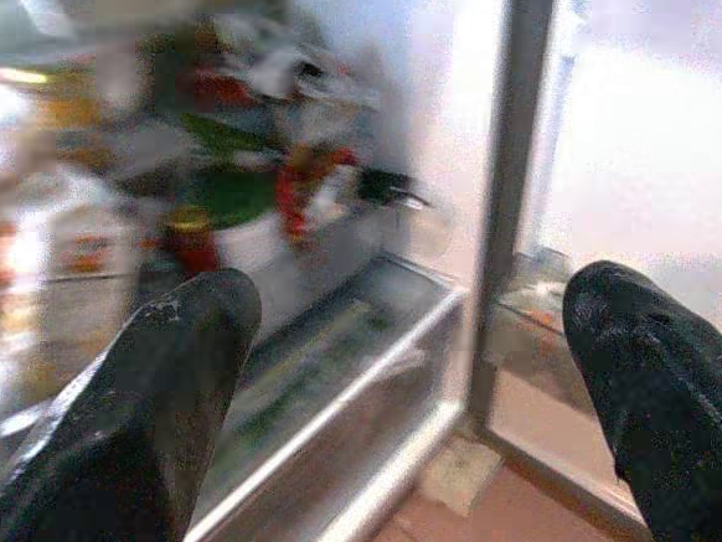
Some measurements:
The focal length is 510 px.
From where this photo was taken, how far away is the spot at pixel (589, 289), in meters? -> That's 0.093 m.
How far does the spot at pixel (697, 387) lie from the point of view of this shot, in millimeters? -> Looks like 62 mm.
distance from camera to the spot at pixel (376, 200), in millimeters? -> It's roughly 611 mm from the lens.
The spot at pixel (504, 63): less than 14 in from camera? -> No
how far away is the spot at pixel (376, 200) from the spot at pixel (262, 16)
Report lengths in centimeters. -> 24.1 cm
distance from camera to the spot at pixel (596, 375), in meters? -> Approximately 0.085 m.
